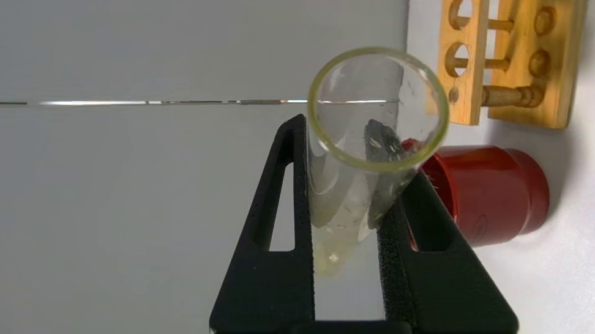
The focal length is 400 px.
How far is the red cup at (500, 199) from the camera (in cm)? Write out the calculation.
Real span ≈ 7.6 cm
Endpoints: (467, 146), (522, 234)
Span in pixels = √((522 − 467)² + (234 − 146)²) = 104 px
Distance = focal length × real span ÷ span in pixels = 400 × 7.6 ÷ 104 = 29.2 cm
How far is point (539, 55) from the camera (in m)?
0.284
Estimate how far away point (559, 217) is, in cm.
28.8
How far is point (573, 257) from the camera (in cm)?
27.9
